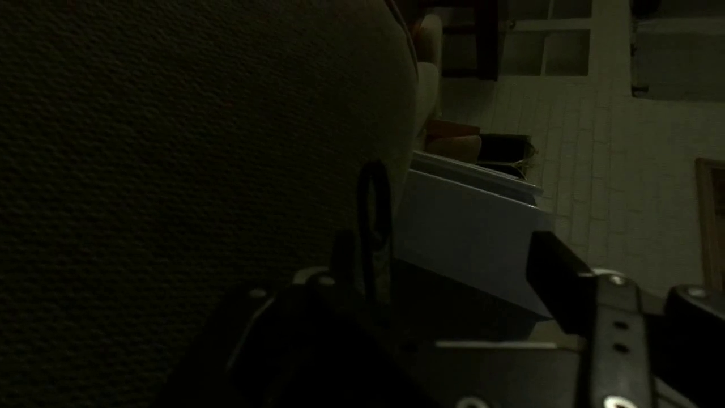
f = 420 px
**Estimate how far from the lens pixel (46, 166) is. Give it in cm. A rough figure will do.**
13

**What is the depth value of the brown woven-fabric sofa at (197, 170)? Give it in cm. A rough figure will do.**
16

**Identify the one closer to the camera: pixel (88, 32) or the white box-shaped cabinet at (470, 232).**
pixel (88, 32)

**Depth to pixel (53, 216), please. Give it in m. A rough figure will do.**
0.13

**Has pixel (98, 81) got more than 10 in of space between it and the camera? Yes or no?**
No

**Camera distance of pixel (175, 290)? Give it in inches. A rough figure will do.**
6

